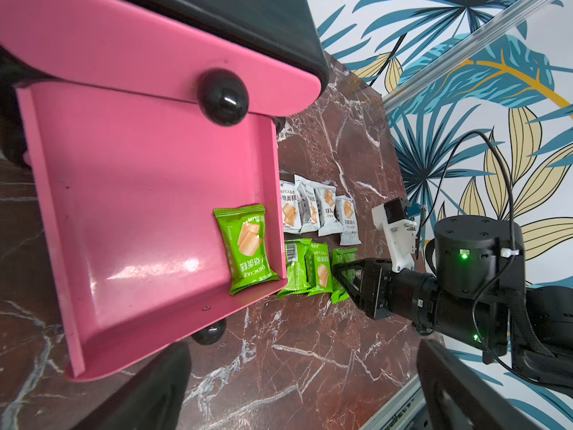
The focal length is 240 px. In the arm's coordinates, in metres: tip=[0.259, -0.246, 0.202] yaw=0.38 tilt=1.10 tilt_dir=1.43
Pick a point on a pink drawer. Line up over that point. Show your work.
Pink drawer: at (127, 178)
Going straight down, the gripper lands at: (159, 337)
Offset right in the image ~ -0.061 m
Offset up in the image ~ 0.105 m
Image right, in the arm's axes = (cos(yaw), sin(yaw)) = (cos(0.38), sin(0.38)) = (0.929, 0.371)
Image up, in the arm's axes = (-sin(yaw), cos(yaw)) = (-0.371, 0.929)
Move = offset right * image right + offset up * image up = -0.061 * (0.929, 0.371) + 0.105 * (-0.371, 0.929) = (-0.096, 0.075) m
Target = tip + move = (0.259, -0.246) + (-0.096, 0.075) = (0.163, -0.171) m
Distance to move = sqrt((-0.096)**2 + 0.075**2) = 0.122 m
Lined up already (within 0.02 m)? 0.122 >= 0.02, so no
